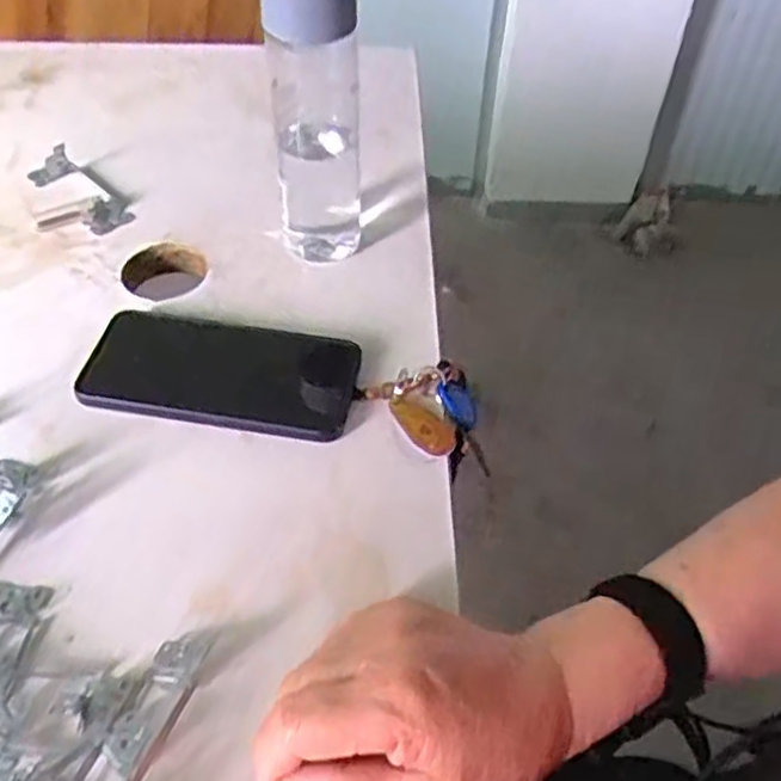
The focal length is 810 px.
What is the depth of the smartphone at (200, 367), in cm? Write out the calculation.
Edge pixels: (88, 356), (353, 399)
Physical size across the line of sight ≈ 16.6 cm
Size in the image = √((353 − 88)² + (399 − 356)²) = 268 px
Depth = focal length × physical size ÷ size in the image = 810 × 16.6 ÷ 268 = 50.2 cm
